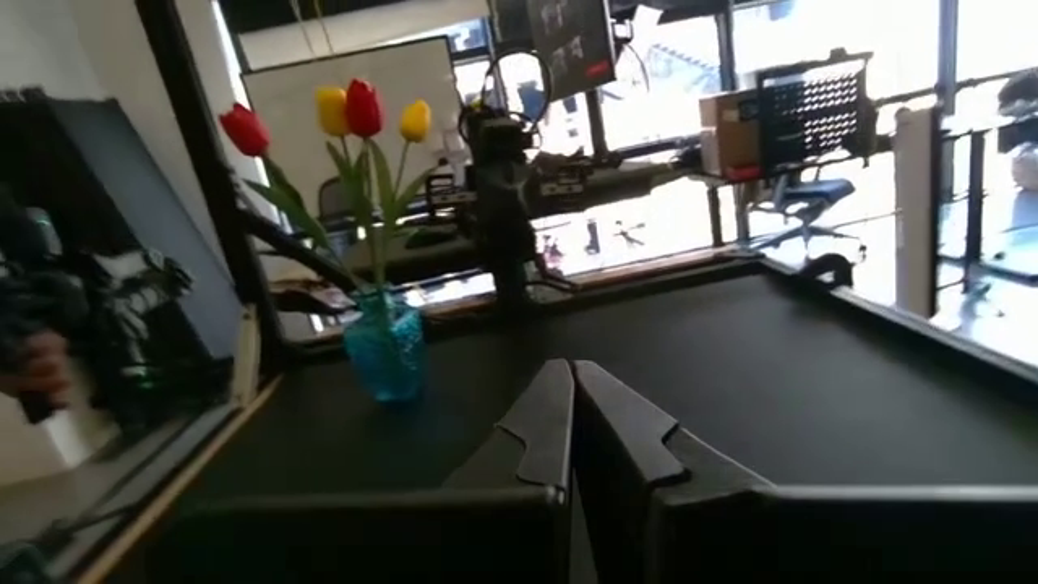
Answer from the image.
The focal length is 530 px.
For the yellow tulip at x=330, y=96 to reach the blue vase, which vertical direction in the image does it need to move?
Down.
Camera directions only: what left/right, up/down and forward/back move takes the yellow tulip at x=330, y=96 to the red tulip at x=244, y=127?
3.3 inches to the left, 0.9 inches down, 0.5 inches forward.
I need to know whether the blue vase is too wide for fingers that open to 1.7 inches. Is it? True or false?
True.
